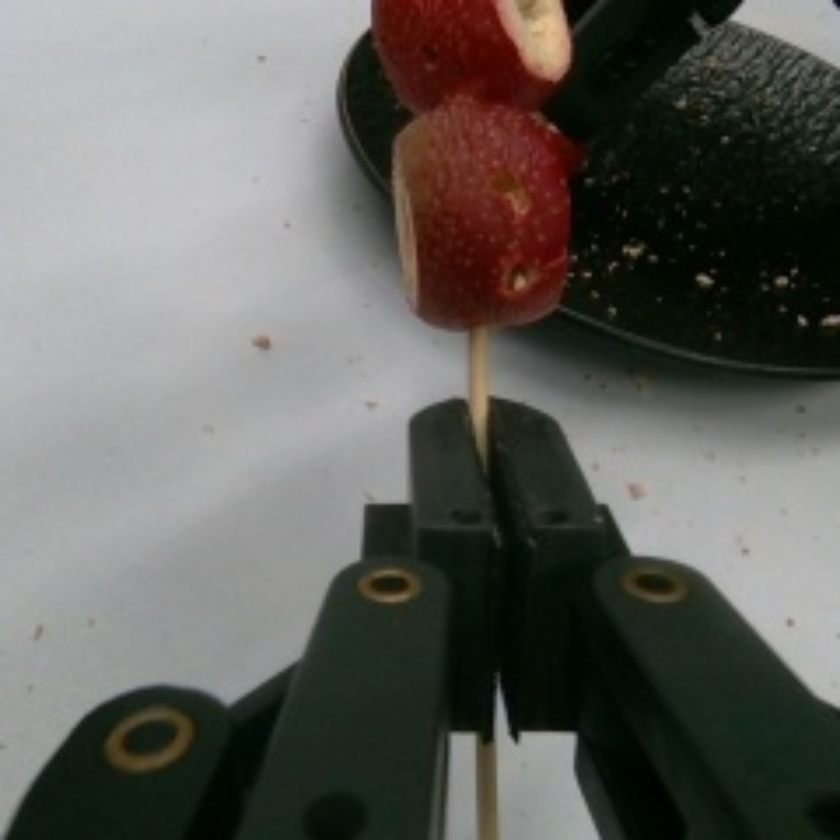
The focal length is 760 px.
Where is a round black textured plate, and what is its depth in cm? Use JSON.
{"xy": [789, 246], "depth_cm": 23.0}
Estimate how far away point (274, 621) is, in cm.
14.3
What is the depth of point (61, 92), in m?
0.245
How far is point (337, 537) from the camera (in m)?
0.156
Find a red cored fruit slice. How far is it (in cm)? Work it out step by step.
Position in the image: (484, 159)
Edges: (484, 103), (484, 323)
Size in pixels = 323 - 103 = 220 px
True size ≈ 2.5 cm
Distance from the camera = focal length * true size / size in pixels = 760 * 2.5 / 220 = 8.6 cm
